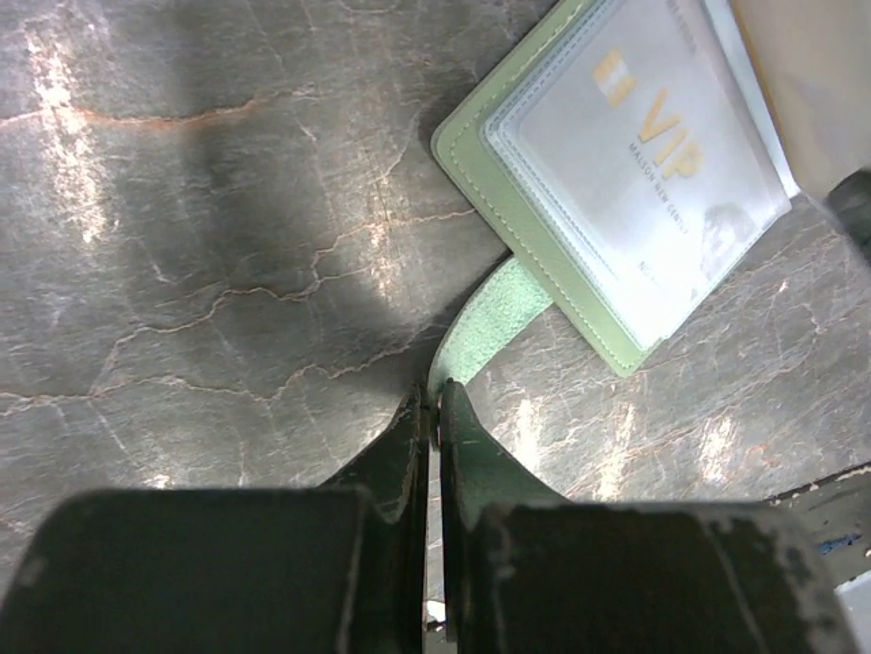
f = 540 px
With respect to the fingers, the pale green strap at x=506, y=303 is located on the right.
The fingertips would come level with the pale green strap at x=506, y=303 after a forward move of 2 centimetres.
